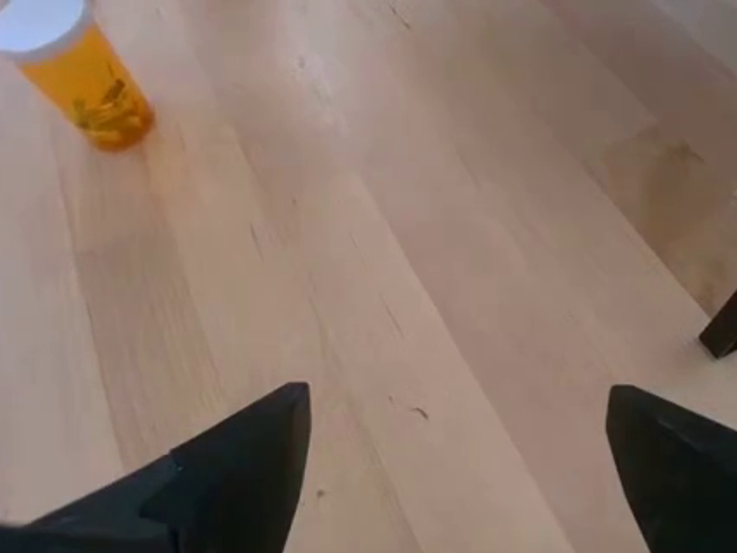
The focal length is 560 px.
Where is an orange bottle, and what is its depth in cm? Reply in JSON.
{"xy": [45, 33], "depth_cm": 24.1}
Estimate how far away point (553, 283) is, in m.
0.233
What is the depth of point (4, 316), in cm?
25.8
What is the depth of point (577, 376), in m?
0.214
